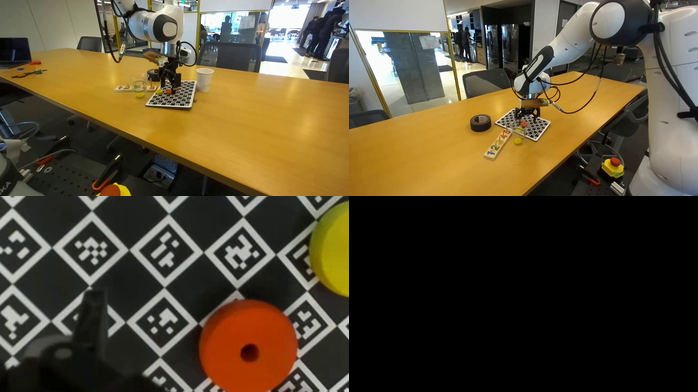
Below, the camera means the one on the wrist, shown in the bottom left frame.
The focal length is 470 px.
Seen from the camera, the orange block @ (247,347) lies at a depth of 18.2 centimetres.
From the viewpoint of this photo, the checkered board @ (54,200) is 16.9 centimetres away.
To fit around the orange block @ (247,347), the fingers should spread 3.7 centimetres.
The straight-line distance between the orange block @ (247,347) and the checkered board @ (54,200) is 9.2 centimetres.
